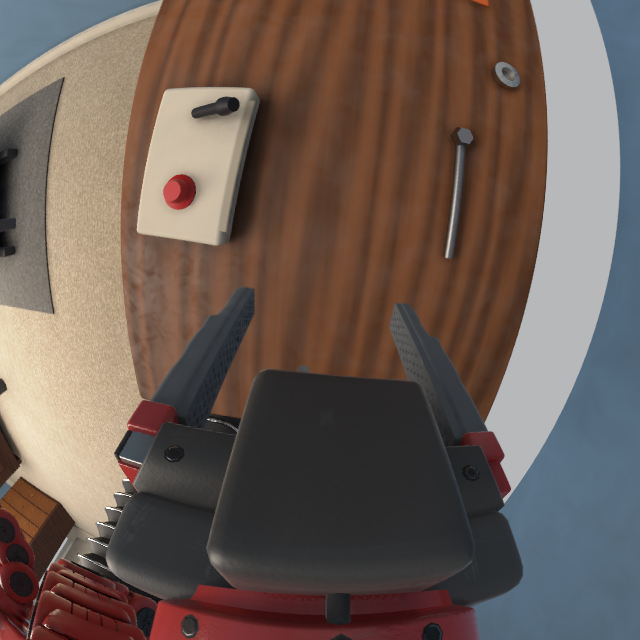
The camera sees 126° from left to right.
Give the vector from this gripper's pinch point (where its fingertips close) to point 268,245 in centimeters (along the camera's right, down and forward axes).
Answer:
(-7.4, -9.7, 22.5)

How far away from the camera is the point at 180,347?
45.0 centimetres

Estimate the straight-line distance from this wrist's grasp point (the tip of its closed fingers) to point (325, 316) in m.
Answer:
0.26

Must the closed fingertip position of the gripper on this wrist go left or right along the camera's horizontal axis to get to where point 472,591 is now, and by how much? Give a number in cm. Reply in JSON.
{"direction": "right", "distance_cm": 2.5}

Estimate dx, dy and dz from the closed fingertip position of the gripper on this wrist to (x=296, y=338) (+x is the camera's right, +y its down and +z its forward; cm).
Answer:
(-3.8, 3.5, 27.0)

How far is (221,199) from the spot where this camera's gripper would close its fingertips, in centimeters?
25.1

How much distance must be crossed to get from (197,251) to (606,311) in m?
2.03

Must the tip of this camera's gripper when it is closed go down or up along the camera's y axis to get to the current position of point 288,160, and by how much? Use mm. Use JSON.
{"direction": "up", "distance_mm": 210}

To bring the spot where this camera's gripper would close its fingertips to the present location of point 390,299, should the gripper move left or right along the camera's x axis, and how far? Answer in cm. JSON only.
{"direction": "right", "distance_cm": 10.0}

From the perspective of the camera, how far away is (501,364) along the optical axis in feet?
1.47

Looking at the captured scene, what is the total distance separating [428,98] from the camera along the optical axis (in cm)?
31.2

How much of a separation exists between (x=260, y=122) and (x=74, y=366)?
6.387 feet

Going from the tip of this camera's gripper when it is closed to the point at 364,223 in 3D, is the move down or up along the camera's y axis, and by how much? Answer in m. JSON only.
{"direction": "up", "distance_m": 0.125}

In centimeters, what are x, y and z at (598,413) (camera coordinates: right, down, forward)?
(165.1, 55.4, 109.3)

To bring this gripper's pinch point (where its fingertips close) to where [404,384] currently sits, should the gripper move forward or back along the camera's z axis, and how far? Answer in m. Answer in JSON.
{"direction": "back", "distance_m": 0.119}

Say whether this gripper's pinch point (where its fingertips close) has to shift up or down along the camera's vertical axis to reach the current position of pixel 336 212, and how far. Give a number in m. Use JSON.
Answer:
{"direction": "up", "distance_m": 0.139}

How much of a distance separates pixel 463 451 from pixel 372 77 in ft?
1.47

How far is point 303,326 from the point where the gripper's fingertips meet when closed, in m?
0.27

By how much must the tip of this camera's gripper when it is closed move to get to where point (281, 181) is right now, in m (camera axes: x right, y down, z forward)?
(-0.055, -0.181, 0.194)

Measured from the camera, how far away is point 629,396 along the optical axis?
881 mm
